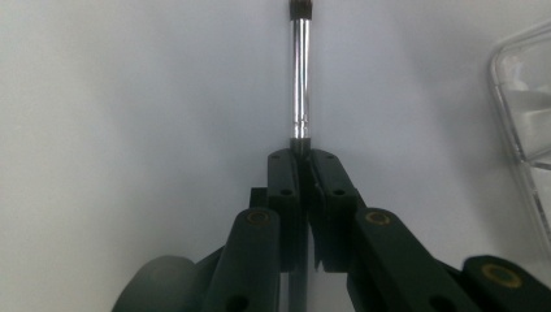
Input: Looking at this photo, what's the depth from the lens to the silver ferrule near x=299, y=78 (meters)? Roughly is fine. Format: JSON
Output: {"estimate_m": 0.10}
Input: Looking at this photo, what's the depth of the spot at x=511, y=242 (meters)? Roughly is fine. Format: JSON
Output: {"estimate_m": 0.11}
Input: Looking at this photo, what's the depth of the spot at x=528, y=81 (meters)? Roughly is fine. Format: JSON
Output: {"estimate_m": 0.10}
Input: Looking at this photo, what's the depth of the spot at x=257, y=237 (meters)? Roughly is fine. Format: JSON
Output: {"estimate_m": 0.06}
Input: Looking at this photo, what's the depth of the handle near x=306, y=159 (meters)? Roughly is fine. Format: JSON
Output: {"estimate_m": 0.09}
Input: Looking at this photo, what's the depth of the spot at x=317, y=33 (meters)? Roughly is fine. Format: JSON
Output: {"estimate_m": 0.10}
